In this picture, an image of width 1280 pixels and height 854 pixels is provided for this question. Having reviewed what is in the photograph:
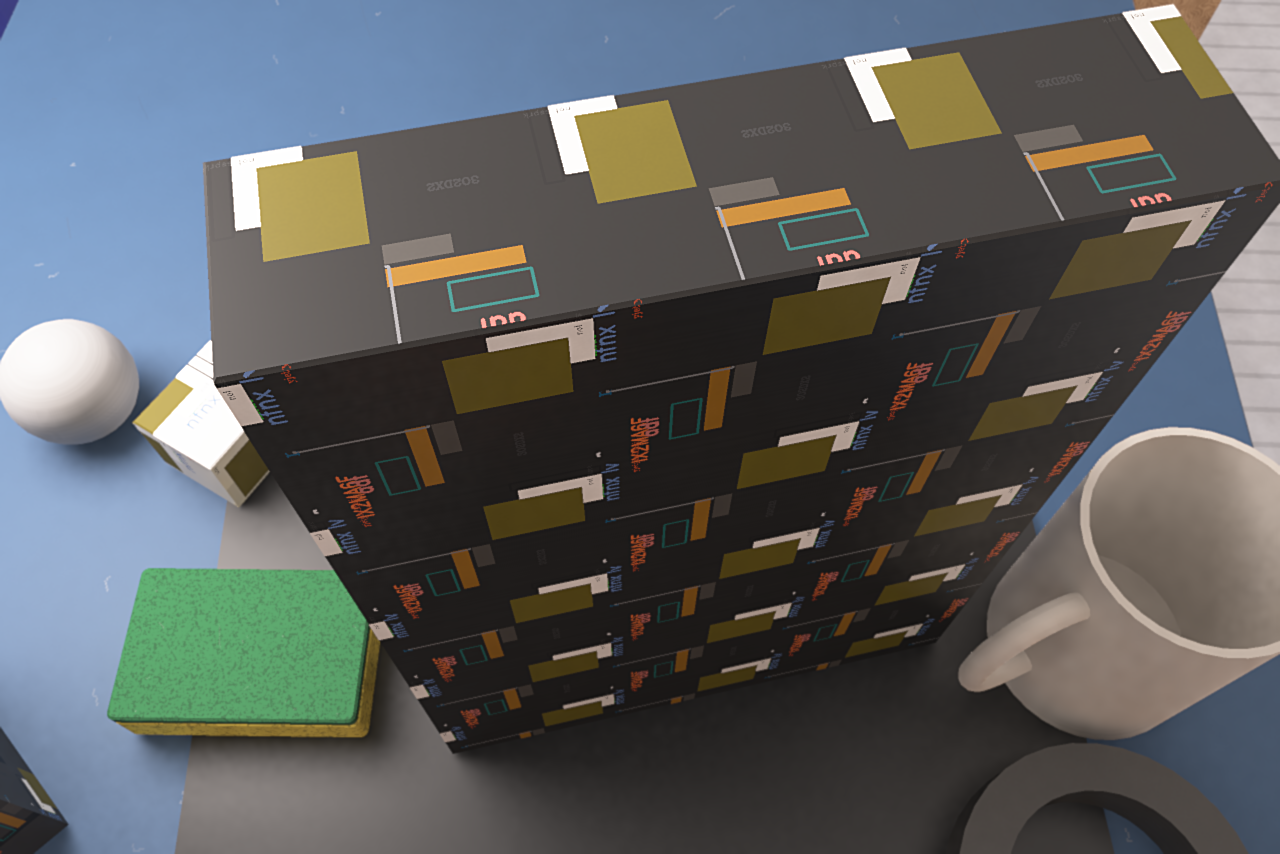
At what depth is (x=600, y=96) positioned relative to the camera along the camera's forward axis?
2.042ft

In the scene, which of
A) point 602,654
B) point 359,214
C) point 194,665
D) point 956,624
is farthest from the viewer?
point 956,624

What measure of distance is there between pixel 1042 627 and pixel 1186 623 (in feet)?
0.425

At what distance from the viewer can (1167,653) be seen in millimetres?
357

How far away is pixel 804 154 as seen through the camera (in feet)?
0.701

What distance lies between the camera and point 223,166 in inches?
8.31

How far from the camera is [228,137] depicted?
605 millimetres

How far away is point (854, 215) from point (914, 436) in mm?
85

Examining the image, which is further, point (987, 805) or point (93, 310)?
point (93, 310)

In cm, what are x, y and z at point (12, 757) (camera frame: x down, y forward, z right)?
(13.1, 42.9, -24.8)

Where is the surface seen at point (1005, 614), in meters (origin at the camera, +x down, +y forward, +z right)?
(0.077, 0.443, 0.149)

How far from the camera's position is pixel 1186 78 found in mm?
225

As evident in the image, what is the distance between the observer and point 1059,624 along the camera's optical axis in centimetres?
36.9

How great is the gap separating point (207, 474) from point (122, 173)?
0.221 meters

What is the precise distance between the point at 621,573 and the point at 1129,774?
9.33 inches

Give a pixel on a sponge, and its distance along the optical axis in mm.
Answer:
(245, 655), 432 mm

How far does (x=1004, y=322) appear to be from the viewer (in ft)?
0.766

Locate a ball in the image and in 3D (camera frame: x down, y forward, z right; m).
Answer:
(68,382), at (-0.019, 0.469, -0.247)

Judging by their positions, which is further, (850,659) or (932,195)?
(850,659)
